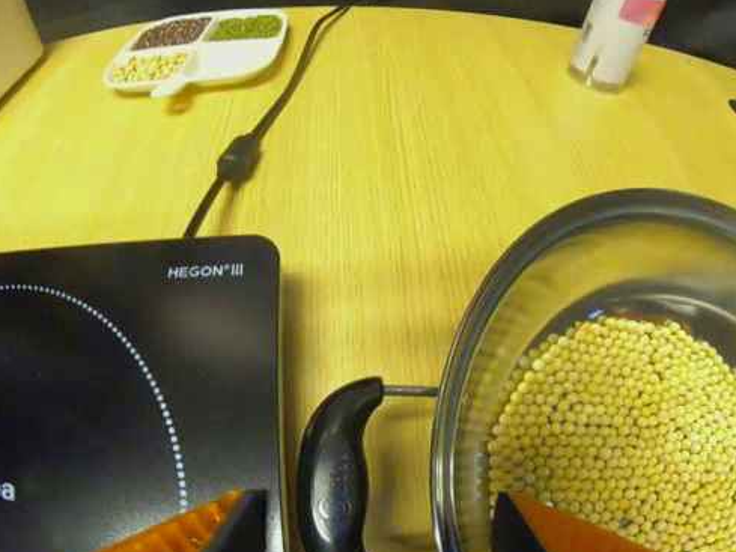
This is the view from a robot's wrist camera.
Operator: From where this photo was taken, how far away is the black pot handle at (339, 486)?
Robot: 4.9 in
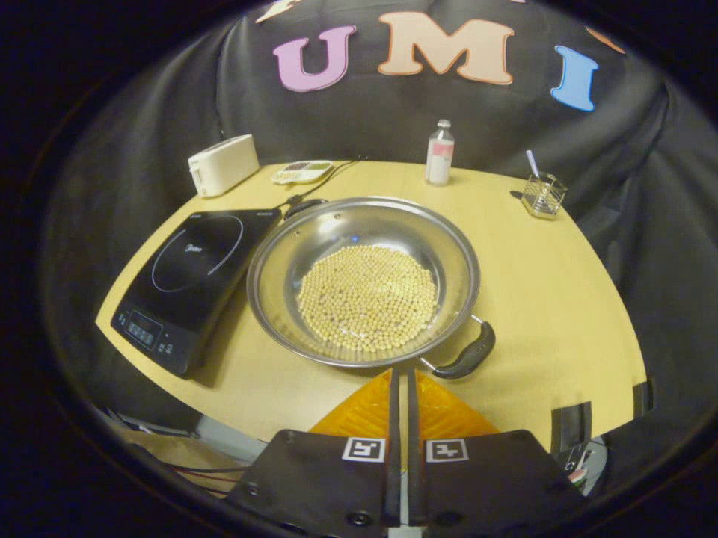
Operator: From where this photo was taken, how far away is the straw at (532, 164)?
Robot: 16.6 in
